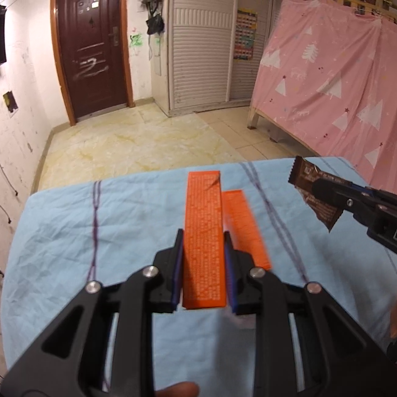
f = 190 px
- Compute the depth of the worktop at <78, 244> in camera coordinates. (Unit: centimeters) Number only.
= 16.9
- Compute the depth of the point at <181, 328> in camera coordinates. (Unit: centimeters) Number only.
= 12.6
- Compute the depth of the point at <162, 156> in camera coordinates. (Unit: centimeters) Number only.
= 148.1
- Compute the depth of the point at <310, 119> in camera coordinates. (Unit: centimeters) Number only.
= 117.1
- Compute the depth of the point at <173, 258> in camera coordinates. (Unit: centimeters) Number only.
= 8.9
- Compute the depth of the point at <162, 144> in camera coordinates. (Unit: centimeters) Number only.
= 159.2
